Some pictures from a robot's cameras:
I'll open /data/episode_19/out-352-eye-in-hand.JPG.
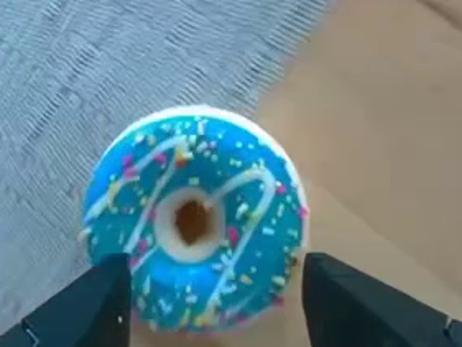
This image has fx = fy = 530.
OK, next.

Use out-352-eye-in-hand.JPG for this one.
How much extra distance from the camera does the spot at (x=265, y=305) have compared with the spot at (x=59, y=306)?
Around 33 mm.
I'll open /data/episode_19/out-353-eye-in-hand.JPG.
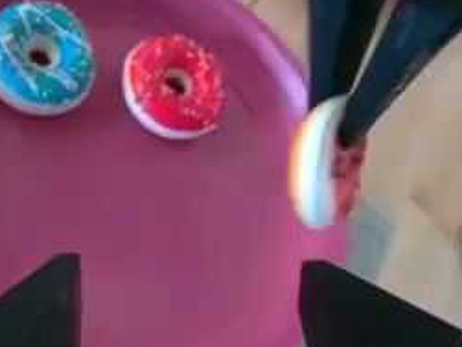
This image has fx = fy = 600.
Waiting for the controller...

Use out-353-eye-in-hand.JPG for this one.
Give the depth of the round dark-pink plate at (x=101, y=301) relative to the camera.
Around 234 mm.
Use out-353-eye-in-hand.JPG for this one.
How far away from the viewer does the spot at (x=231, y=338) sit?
Around 247 mm.
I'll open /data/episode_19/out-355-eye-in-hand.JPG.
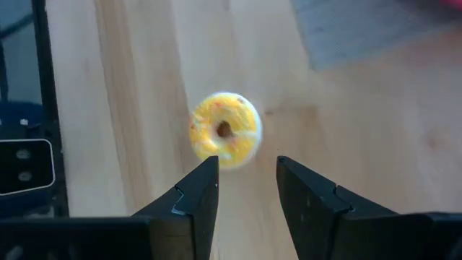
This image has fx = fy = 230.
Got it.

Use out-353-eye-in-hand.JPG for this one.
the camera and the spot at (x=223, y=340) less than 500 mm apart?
Yes.
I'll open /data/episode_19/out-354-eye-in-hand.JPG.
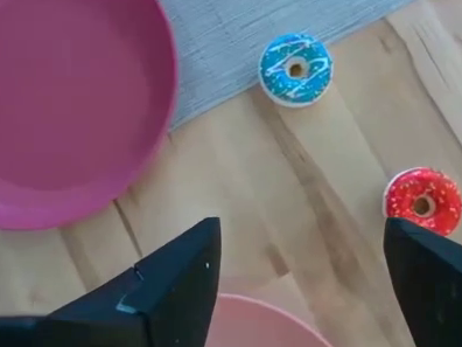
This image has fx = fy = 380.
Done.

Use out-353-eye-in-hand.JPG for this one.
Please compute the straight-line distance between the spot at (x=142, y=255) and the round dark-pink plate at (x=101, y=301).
Around 28 mm.
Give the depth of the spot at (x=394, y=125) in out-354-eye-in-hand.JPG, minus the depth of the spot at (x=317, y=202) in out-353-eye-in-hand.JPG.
51 mm.
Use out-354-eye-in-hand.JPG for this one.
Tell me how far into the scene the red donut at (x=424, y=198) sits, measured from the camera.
Around 220 mm.
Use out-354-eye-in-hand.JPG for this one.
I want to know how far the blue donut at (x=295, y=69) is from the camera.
Around 246 mm.
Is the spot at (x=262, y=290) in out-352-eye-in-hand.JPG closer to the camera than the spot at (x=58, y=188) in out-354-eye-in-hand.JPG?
Yes.
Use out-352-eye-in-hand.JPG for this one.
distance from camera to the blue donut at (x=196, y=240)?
Around 113 mm.
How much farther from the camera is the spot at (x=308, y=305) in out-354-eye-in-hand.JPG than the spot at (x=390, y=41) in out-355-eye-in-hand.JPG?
117 mm.
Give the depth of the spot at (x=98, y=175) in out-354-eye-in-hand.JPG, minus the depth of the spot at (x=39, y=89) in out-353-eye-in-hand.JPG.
39 mm.
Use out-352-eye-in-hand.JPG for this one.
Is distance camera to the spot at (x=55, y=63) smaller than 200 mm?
Yes.
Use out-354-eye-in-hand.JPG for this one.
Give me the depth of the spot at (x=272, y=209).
Around 260 mm.
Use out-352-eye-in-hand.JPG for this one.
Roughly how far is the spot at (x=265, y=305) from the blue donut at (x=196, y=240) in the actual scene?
Around 19 mm.
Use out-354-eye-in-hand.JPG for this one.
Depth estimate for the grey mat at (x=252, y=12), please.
Around 274 mm.
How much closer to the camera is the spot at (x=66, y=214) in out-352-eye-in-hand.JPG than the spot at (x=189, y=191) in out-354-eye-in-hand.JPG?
137 mm.
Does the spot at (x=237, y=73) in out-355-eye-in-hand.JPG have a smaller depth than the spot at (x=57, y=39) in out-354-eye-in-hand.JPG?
Yes.
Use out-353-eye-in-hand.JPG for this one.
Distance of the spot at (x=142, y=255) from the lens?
Around 252 mm.
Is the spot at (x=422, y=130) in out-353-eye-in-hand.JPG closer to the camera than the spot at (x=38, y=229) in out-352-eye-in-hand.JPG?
No.
